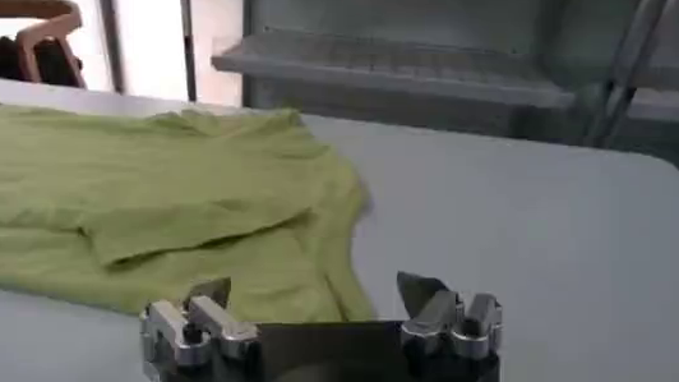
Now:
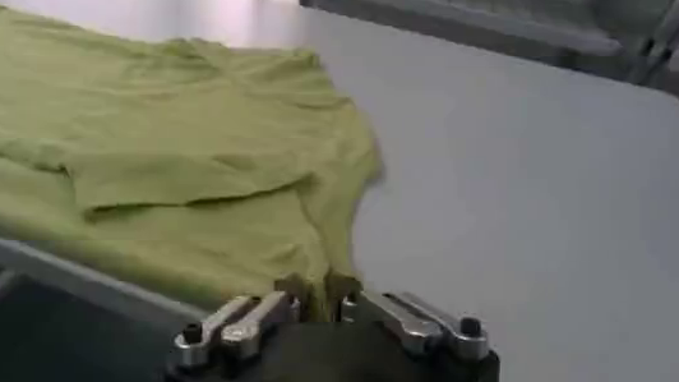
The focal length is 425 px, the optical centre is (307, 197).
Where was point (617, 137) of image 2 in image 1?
[625, 232]
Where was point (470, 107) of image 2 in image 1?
[434, 220]
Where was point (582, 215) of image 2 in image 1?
out of view
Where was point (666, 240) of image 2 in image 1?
out of view
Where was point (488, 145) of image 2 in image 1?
[467, 281]
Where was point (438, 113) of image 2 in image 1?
[393, 237]
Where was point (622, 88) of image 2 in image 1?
[604, 157]
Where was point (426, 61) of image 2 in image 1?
[372, 159]
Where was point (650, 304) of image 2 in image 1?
out of view
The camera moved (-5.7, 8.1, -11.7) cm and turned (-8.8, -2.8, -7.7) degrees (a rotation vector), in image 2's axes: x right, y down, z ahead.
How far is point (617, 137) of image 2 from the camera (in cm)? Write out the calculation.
Same point in image 1: (625, 232)
Lens distortion: small
Without the rotation = (625, 232) rotated by (8.8, 2.8, 7.7) degrees = (652, 212)
Parallax in y = 212 - 137 = 75 px
Pixels from centre = 212 - 197 = 15 px
Depth = (focal length * move down - pixels from centre * move ahead) / parallax = (425 * 8.1 - 15 * (-11.7)) / 75 = (3442.5 - (-175.5)) / 75 = 3618 / 75 = 48.2 cm
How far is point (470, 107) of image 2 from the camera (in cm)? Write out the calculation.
Same point in image 1: (434, 220)
Lens distortion: small
Without the rotation = (434, 220) rotated by (8.8, 2.8, 7.7) degrees = (457, 173)
Parallax in y = 173 - 107 = 66 px
Pixels from centre = 173 - 197 = -24 px
Depth = (focal length * move down - pixels from centre * move ahead) / parallax = (425 * 8.1 - (-24) * (-11.7)) / 66 = (3442.5 - 280.8) / 66 = 3161.7 / 66 = 47.9 cm
